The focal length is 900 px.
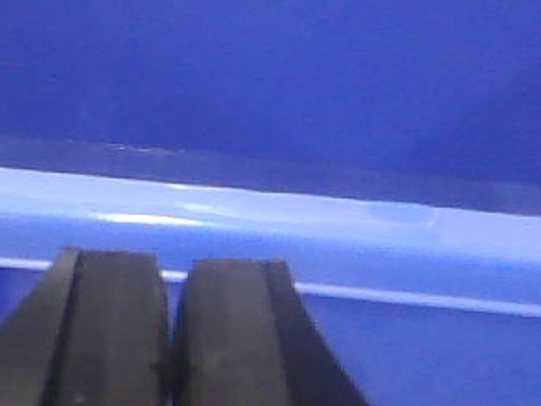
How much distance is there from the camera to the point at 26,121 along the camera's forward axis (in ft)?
1.610

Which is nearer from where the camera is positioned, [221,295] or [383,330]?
[221,295]

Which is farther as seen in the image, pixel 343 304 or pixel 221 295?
pixel 343 304

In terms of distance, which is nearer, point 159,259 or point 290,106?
point 159,259

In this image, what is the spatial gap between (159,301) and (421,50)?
1.467 feet

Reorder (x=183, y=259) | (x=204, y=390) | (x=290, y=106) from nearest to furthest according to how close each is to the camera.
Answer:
(x=204, y=390) < (x=183, y=259) < (x=290, y=106)

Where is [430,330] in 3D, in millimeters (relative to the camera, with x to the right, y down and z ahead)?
(33, 26, 200)

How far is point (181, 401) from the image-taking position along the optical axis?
0.093 m

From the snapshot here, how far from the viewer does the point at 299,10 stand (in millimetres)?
517

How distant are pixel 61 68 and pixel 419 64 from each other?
20.6 centimetres

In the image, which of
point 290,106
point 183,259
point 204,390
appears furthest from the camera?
point 290,106

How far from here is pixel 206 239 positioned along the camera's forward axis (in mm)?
173

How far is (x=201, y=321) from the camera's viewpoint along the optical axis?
10.1 cm

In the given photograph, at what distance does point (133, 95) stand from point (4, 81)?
0.262 feet

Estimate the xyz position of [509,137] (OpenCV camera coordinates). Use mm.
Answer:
(138, -40, 549)

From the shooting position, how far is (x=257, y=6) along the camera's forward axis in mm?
503

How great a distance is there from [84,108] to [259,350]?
16.35 inches

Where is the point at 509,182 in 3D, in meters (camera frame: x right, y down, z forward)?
(0.134, -0.013, 0.538)

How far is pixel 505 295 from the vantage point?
19.6 centimetres

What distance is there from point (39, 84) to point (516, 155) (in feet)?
0.920

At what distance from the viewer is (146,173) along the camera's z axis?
50.7cm

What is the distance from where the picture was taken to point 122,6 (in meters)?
0.499

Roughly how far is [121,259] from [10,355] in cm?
2.8
